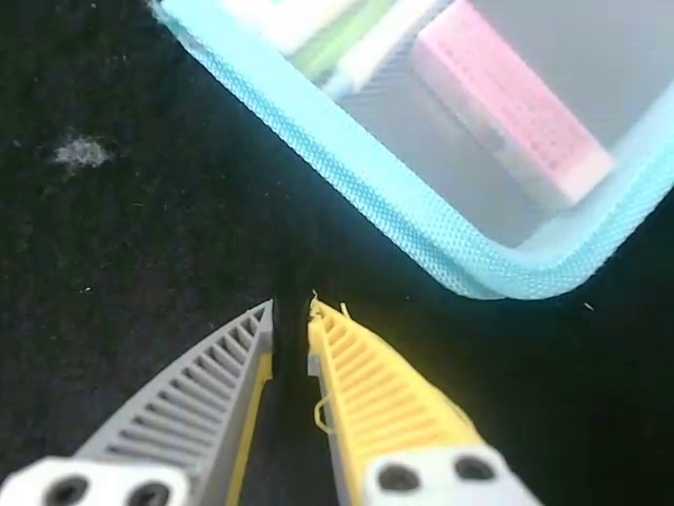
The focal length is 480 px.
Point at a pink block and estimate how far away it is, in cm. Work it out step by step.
Location: (511, 115)
Edge pixels: (429, 24), (587, 192)
Size in the image = √((587 − 429)² + (192 − 24)²) = 231 px
Physical size ≈ 6.5 cm
Depth = focal length × physical size ÷ size in the image = 480 × 6.5 ÷ 231 = 13.5 cm
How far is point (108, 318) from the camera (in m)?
0.145
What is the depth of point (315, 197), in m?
0.146
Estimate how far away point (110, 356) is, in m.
0.144
